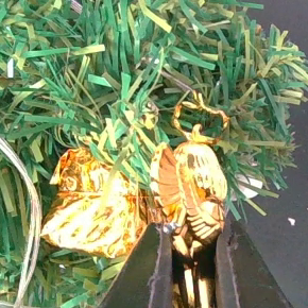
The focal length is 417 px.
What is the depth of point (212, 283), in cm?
8.4
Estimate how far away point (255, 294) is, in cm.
6.1
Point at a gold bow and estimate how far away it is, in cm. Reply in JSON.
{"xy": [89, 209], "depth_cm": 12.9}
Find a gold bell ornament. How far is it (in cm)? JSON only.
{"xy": [197, 189], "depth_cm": 8.7}
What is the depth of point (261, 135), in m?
0.145
